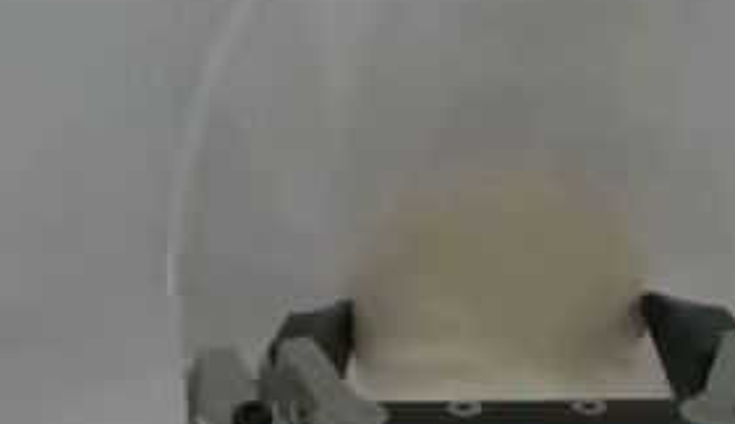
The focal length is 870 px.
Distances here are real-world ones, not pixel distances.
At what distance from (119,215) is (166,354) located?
0.04m

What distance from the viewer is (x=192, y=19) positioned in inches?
9.08

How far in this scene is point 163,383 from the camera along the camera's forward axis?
24.4 cm

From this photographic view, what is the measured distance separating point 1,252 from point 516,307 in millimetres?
135

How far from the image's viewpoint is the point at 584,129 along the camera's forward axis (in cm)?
23.4

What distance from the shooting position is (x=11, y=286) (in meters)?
0.24

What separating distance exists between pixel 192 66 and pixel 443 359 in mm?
104

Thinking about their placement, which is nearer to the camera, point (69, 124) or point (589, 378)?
point (69, 124)

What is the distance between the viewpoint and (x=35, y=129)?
233 mm

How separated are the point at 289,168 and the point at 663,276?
0.11 meters

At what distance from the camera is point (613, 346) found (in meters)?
0.25

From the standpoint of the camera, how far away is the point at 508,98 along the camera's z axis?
0.23m

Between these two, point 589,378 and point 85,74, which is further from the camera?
point 589,378

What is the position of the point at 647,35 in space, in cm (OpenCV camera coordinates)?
(7.8, -4.9, 23.1)

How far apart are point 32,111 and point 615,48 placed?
0.15 meters

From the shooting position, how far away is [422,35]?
0.739ft

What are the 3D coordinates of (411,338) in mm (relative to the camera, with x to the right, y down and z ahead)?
(13, 34, 244)

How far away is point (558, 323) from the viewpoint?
0.799 feet

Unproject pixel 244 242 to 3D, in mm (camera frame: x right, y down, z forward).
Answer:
(-31, 7, 230)

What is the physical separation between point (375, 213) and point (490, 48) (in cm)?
5.4
